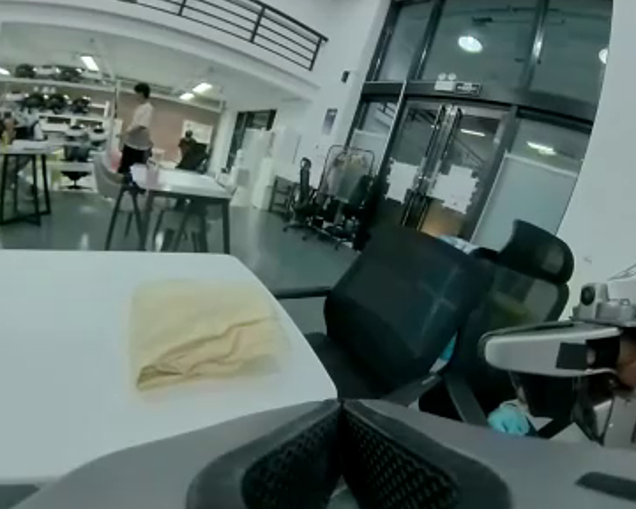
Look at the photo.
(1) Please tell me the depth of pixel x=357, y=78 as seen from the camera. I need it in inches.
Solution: 163.3
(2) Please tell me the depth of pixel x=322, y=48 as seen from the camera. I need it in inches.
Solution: 186.0
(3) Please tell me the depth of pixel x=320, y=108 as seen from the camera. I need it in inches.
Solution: 185.3
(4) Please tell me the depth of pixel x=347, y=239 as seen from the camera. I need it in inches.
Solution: 172.9
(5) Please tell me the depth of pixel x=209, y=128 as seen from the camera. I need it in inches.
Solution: 287.5
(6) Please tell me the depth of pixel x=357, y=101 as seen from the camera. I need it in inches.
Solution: 171.0
